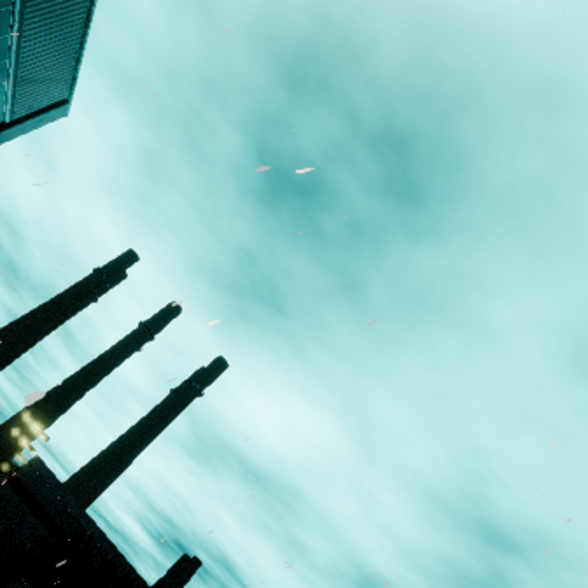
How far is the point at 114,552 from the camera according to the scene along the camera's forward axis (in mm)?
58453

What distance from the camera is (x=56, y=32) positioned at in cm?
1713

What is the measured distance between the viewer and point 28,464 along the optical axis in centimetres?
5711

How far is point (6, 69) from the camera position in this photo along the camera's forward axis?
1727 centimetres

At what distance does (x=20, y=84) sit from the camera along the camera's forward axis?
1832cm

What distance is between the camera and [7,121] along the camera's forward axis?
65.1 feet

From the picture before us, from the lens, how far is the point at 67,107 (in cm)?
2145
